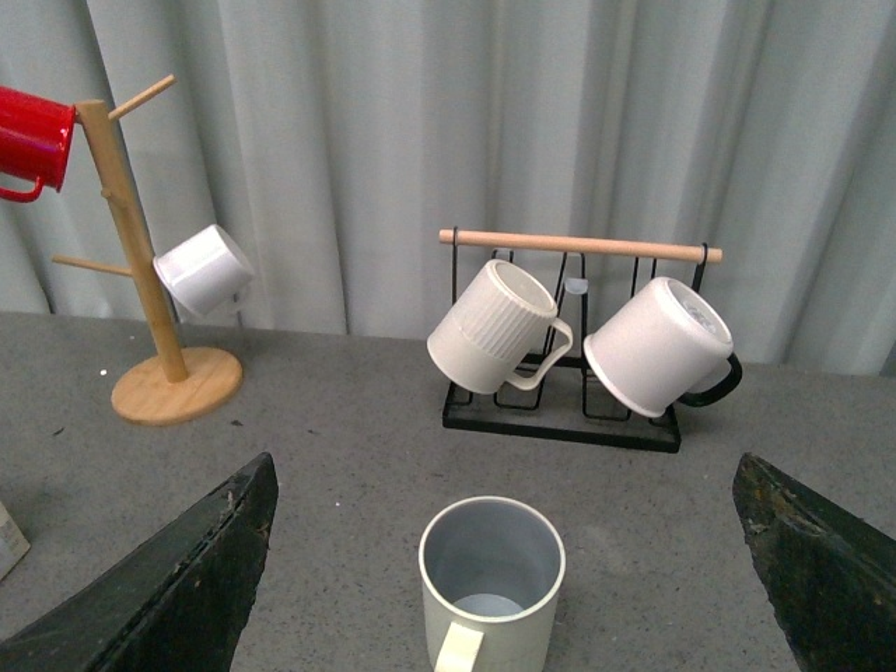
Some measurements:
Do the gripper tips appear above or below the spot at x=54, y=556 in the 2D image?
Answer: In the 2D image, the gripper tips are above the spot at x=54, y=556.
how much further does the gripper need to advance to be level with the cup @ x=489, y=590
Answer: The gripper's remaining advance to be level with the cup @ x=489, y=590 is 17.4 centimeters.
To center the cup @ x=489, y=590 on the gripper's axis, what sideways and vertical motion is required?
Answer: To line the gripper up with the cup @ x=489, y=590 in its own frame, it should move 2.0 centimeters right and 27.5 centimeters down.
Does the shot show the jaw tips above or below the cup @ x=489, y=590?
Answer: The jaw tips appear above the cup @ x=489, y=590 in the shot.
